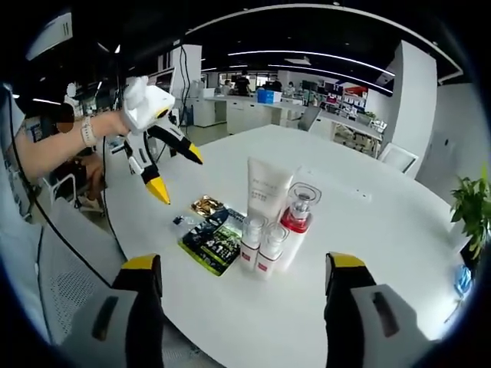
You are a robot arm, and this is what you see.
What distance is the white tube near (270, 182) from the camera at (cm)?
~19.3 centimetres

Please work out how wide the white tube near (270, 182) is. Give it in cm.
~4.9 centimetres

